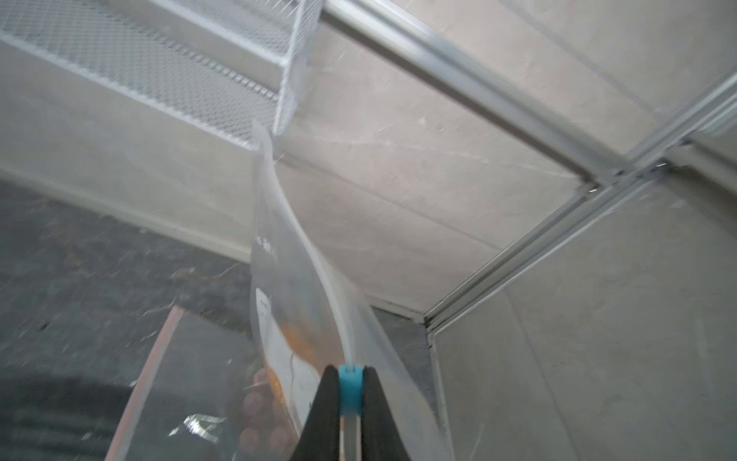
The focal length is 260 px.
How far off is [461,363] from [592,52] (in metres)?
0.51

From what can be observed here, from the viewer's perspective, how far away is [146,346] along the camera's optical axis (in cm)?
34.8

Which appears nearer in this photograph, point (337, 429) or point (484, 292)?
point (337, 429)

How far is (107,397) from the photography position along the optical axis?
0.991ft

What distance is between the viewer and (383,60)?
292 mm

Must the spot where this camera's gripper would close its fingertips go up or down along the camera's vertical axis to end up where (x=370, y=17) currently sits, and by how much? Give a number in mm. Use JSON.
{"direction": "up", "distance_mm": 246}

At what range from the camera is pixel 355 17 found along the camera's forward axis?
253 millimetres

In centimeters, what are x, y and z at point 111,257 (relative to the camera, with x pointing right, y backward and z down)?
(-37.3, -39.4, 3.8)

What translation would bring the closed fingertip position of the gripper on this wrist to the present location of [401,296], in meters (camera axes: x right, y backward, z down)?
(0.102, -0.483, 0.086)

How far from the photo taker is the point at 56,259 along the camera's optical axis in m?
0.36

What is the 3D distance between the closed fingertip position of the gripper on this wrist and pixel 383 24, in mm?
292

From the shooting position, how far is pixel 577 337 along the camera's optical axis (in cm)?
37.0

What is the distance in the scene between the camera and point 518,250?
462 mm

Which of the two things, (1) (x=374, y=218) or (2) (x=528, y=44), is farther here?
(1) (x=374, y=218)

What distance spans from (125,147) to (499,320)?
68.0cm

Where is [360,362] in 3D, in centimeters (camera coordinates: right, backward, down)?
(0.2, -8.7, 4.1)

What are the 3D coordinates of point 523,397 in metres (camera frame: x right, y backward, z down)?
(0.269, -0.412, 0.248)

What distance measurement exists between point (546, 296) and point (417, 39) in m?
0.41

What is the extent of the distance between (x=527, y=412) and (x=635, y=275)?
0.24 meters

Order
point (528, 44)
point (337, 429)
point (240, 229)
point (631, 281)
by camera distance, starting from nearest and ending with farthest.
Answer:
1. point (337, 429)
2. point (528, 44)
3. point (631, 281)
4. point (240, 229)

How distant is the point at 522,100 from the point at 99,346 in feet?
1.93

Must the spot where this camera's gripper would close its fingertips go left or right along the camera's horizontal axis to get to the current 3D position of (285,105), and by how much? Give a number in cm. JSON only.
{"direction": "left", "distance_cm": 6.2}

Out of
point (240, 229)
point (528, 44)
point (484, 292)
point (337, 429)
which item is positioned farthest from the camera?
point (484, 292)

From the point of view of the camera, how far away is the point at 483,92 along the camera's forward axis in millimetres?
287

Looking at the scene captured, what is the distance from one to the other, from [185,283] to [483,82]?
1.625 ft

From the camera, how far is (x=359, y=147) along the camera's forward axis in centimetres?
36.4
